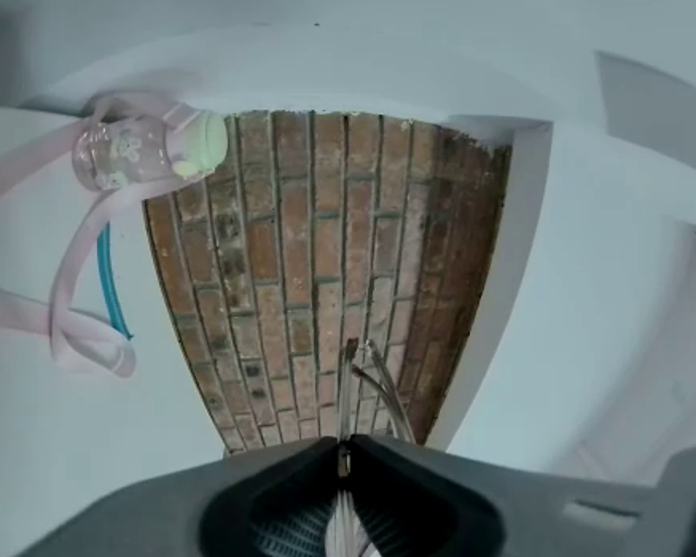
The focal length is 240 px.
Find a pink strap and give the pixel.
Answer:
(109,362)

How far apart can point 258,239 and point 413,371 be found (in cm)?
53.4

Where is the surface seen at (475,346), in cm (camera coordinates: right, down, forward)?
(31.5, 15.8, 53.5)

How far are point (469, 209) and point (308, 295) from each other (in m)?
0.398

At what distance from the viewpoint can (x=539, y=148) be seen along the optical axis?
0.350 m

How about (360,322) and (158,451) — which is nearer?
(158,451)

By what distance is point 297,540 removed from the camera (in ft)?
0.178

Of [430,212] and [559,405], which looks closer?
[430,212]

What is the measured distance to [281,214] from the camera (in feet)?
1.407

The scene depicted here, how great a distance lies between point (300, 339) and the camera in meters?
0.524

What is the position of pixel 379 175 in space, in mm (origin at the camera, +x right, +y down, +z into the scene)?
(59, -194, 445)

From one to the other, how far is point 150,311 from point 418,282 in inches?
21.69

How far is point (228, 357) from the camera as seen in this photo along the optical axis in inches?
19.62

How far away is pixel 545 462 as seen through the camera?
0.883 meters

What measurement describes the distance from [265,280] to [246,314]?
8.6 centimetres

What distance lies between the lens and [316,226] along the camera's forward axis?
0.451 m

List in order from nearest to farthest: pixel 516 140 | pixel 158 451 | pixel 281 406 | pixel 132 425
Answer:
pixel 132 425
pixel 158 451
pixel 516 140
pixel 281 406

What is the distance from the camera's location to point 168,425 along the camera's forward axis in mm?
346
